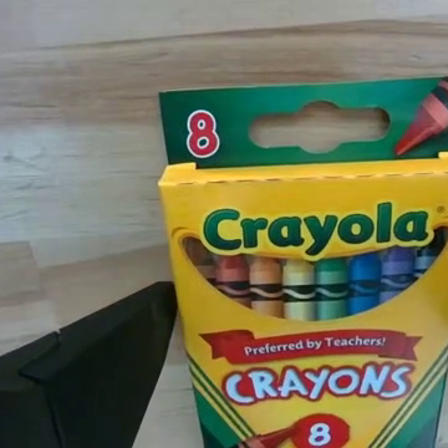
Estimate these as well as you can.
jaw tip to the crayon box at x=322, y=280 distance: 1.8 cm
